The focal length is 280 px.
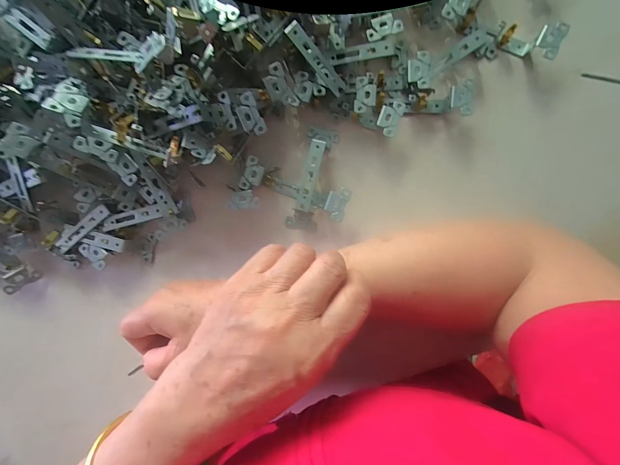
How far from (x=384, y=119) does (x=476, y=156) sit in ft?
0.319

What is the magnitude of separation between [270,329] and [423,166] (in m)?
0.216

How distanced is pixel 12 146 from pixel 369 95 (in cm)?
32.0

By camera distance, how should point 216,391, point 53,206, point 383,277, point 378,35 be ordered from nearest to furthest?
point 216,391 < point 383,277 < point 378,35 < point 53,206

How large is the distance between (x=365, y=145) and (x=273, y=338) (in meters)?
0.212

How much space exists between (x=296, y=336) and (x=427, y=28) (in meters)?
0.311

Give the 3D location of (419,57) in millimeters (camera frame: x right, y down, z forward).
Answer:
(100, -158, 255)

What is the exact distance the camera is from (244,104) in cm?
23.1

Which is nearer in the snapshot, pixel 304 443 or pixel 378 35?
pixel 304 443

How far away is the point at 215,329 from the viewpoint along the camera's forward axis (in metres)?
0.167

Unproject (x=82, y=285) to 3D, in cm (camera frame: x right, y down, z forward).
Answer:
(-26.3, 6.2, 32.7)

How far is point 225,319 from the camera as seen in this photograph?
16.4 centimetres

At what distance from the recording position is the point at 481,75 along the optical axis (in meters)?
0.273

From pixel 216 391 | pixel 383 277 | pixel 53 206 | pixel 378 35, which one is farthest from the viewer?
pixel 53 206

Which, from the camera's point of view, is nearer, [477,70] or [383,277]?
[383,277]

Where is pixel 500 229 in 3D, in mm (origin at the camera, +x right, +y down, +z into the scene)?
(147, -2, 216)

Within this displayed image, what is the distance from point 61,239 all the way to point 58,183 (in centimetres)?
5.9

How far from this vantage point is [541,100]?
26.8cm

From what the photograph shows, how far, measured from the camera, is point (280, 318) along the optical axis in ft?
0.505

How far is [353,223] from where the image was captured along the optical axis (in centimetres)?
28.4

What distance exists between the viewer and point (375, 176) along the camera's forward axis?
0.925ft

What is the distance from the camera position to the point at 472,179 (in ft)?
0.879

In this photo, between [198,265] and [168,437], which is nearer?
[168,437]
